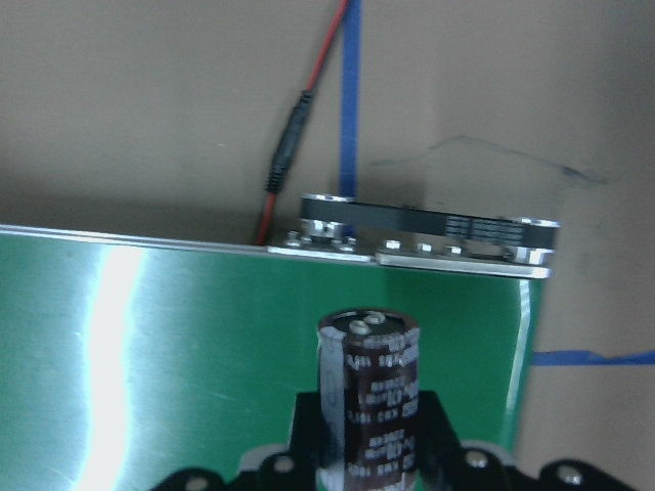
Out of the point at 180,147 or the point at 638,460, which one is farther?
the point at 638,460

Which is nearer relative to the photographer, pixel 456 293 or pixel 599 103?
pixel 456 293

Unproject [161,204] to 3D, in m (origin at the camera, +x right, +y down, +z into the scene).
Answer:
(-0.101, -0.022, 0.277)

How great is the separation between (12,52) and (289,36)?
156 mm

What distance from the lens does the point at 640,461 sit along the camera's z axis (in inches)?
12.19

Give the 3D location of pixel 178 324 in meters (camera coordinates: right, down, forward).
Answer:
(-0.071, 0.038, 0.217)

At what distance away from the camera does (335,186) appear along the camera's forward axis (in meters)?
0.278

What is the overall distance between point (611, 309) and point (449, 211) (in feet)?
0.396

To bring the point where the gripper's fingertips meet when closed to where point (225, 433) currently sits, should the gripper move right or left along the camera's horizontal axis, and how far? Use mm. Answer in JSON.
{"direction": "left", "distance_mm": 62}

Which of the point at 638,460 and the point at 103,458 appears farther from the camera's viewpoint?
the point at 638,460

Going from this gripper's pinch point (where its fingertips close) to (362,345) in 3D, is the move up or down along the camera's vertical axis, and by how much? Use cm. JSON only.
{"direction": "up", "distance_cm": 3.2}

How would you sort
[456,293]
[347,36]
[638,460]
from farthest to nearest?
[638,460] > [347,36] > [456,293]

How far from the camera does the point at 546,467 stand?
0.351 feet

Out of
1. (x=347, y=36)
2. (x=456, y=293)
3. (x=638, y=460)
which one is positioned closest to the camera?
(x=456, y=293)

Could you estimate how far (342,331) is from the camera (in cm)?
13.8

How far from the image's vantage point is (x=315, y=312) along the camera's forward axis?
0.217m

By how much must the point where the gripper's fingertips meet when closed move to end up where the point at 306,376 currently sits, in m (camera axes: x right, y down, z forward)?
(-0.024, 0.003, 0.062)

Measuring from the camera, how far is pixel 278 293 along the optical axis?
0.216 m

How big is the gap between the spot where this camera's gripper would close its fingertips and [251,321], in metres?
0.079

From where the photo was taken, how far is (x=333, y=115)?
0.273 meters

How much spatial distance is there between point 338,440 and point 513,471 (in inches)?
1.82

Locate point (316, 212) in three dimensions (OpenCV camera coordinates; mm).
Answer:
(-8, -15, 234)

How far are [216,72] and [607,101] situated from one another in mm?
227

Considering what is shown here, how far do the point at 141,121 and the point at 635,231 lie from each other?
30.1 centimetres

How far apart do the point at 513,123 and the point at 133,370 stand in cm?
24.3

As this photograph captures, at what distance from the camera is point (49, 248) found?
0.211m

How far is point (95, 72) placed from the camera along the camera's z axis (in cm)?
26.6
